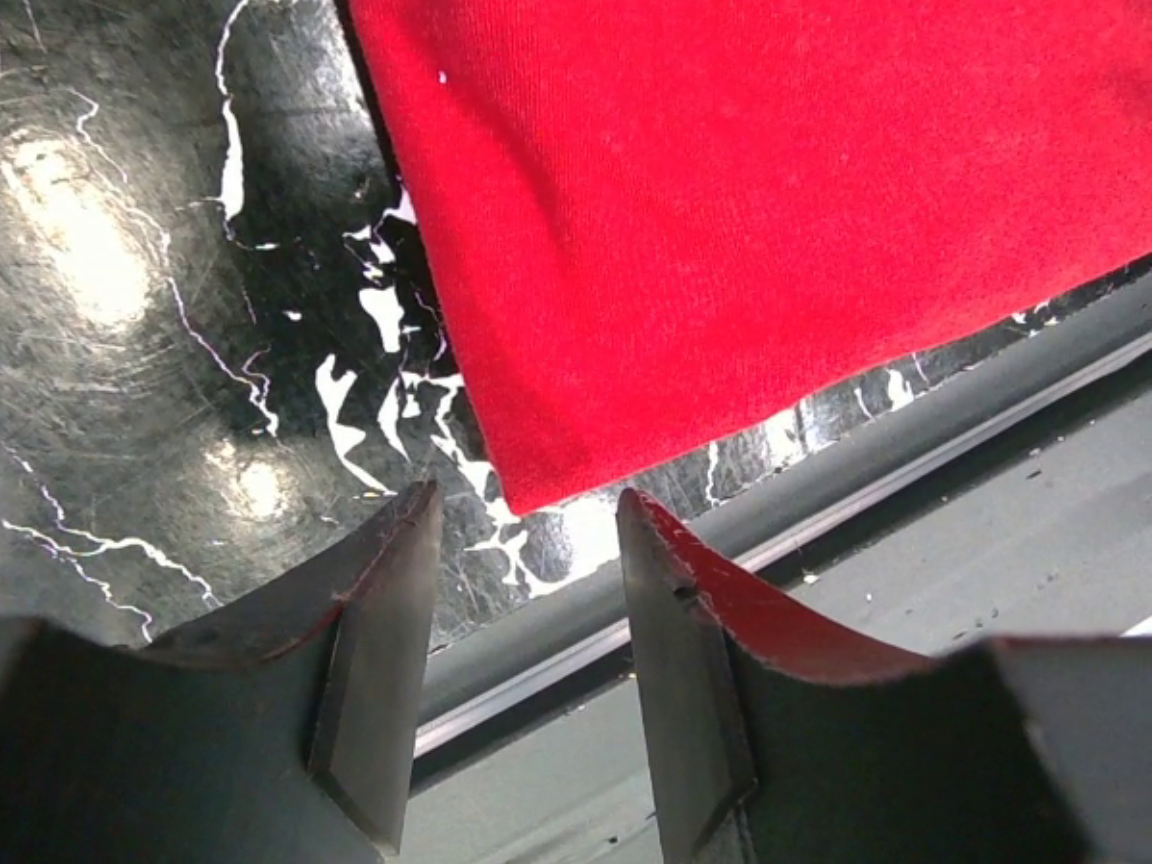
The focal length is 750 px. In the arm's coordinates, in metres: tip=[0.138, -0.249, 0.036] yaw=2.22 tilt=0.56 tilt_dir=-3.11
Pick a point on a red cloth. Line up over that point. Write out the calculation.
Red cloth: at (718, 176)
Going straight down, the gripper lands at: (510, 480)
Offset right in the picture ≈ 0.040 m
Offset up in the picture ≈ 0.063 m
Picture right, in the arm's axes = (cos(yaw), sin(yaw)) = (cos(2.22), sin(2.22)) = (-0.605, 0.797)
Picture up, in the arm's axes = (-sin(yaw), cos(yaw)) = (-0.797, -0.605)
Move = offset right · picture right + offset up · picture up = 0.040 · (-0.605, 0.797) + 0.063 · (-0.797, -0.605) = (-0.074, -0.006) m
New position = tip + move = (0.138, -0.249) + (-0.074, -0.006) = (0.064, -0.255) m
Distance to move = √((-0.074)² + (-0.006)²) = 0.074 m
Lined up before the move (within 0.02 m)? 0.074 ≥ 0.02, so no
